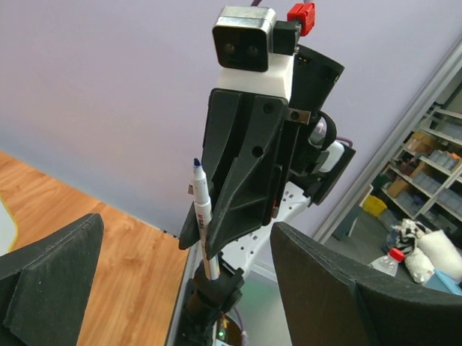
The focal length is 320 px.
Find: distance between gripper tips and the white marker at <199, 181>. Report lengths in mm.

About 35 mm.

